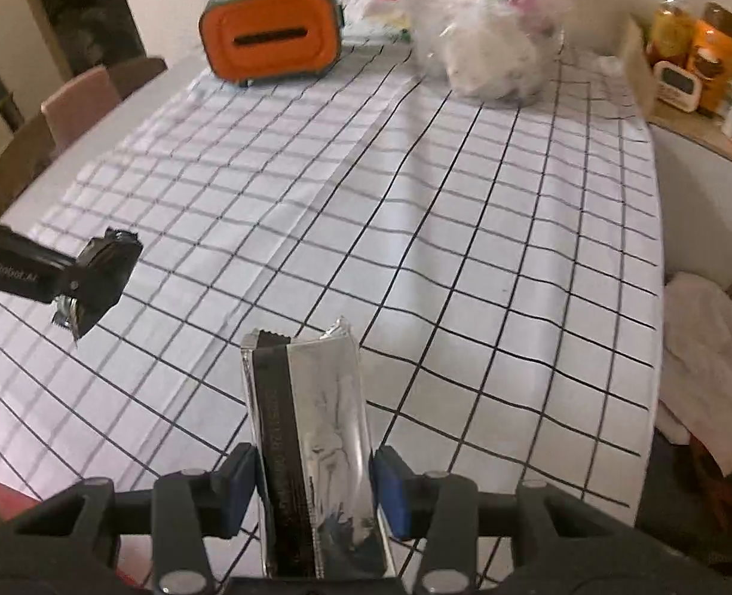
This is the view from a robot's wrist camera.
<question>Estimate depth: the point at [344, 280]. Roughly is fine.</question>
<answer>37 cm</answer>
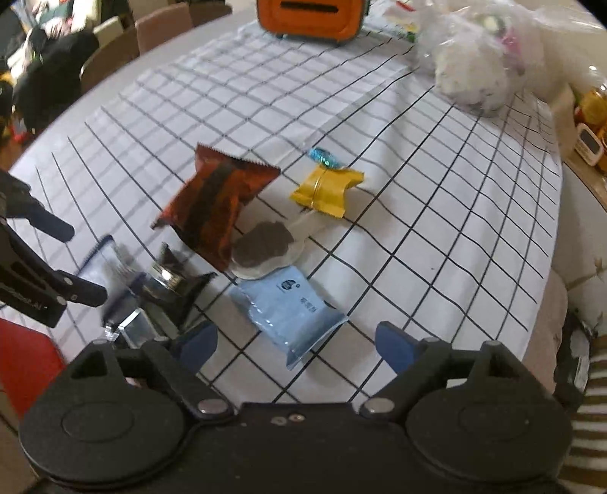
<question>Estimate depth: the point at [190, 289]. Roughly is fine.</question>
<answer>21 cm</answer>
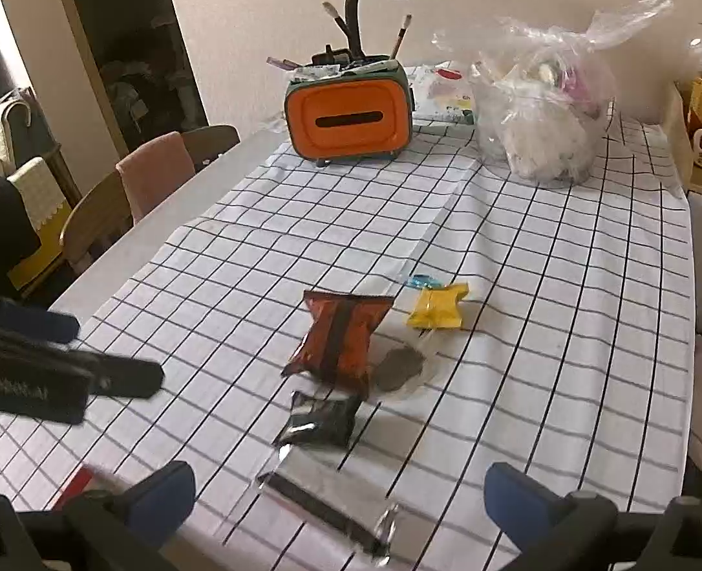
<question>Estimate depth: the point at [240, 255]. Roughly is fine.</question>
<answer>62 cm</answer>
